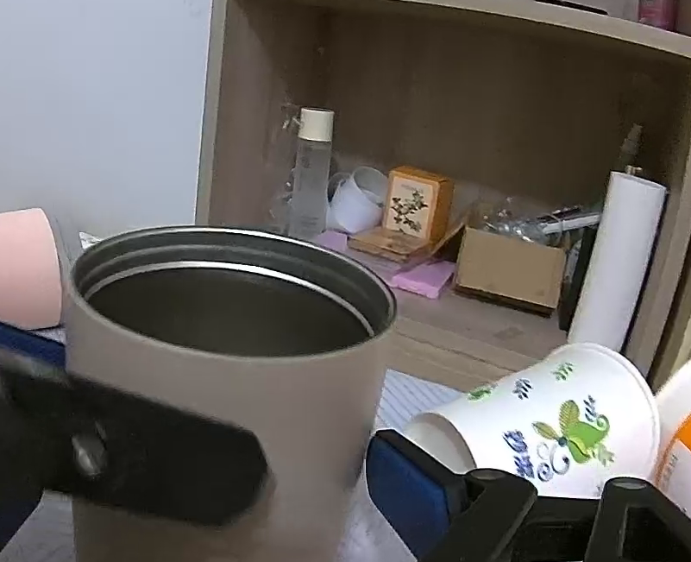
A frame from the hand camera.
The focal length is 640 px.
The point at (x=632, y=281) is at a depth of 58.8 cm.
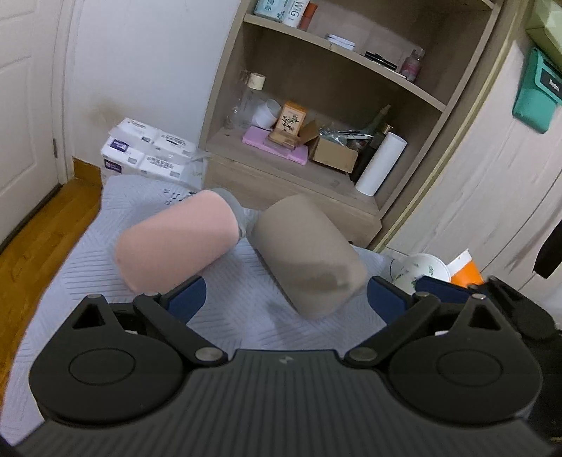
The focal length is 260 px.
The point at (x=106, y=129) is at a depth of 93.5 cm.
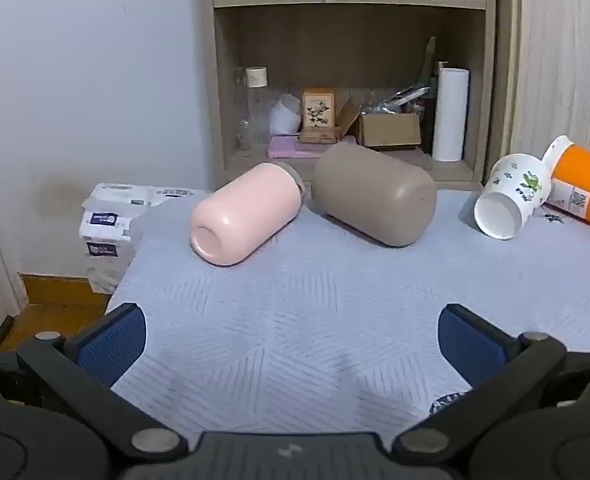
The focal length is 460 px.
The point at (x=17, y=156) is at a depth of 118.4 cm.
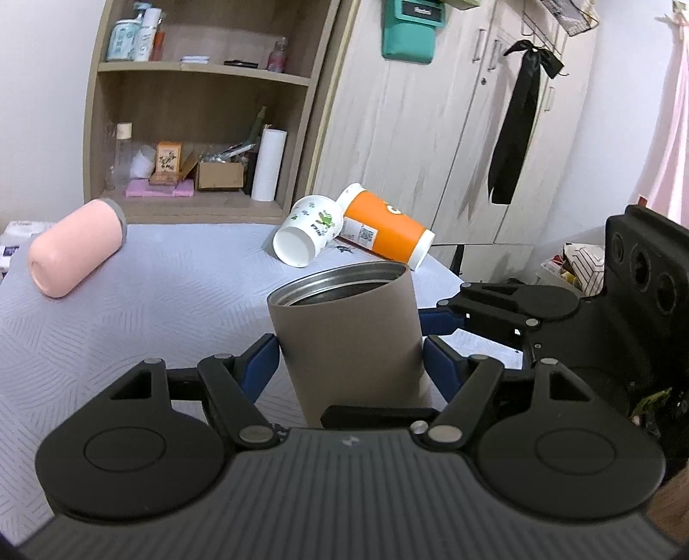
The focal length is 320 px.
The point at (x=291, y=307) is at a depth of 12.7 cm.
